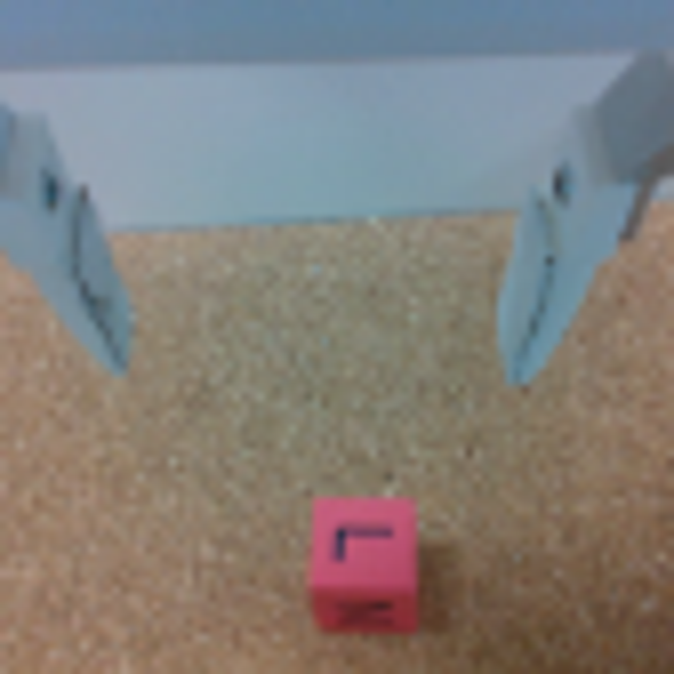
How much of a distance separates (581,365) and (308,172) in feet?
0.551

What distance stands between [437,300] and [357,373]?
0.057 metres

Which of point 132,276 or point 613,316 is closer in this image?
point 613,316

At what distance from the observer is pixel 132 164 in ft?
1.414

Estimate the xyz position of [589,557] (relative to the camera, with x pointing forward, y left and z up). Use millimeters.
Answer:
(314, -90, -81)

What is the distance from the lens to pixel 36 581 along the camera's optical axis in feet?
1.054

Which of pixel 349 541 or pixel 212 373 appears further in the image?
pixel 212 373

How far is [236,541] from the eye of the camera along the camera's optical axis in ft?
1.071

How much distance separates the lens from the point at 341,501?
0.294 m

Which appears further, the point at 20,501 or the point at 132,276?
the point at 132,276

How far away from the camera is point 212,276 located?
421 mm

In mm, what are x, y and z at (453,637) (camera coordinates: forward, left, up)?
(298, -38, -105)

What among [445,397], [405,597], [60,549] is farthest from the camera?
[445,397]

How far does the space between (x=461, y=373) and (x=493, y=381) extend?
0.047ft

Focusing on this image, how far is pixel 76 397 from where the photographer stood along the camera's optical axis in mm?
378

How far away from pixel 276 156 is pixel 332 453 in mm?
163

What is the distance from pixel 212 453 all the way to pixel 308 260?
11.9 cm

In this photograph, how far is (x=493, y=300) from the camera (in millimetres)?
399

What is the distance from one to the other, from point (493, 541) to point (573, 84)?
0.728 feet

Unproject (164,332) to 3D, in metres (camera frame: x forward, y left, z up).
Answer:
(0.399, 0.085, 0.002)

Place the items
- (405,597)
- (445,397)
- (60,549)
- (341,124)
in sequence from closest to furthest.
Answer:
(405,597), (60,549), (445,397), (341,124)

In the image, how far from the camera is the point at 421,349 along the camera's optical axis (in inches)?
15.08

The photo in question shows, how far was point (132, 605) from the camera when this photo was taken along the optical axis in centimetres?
31.3
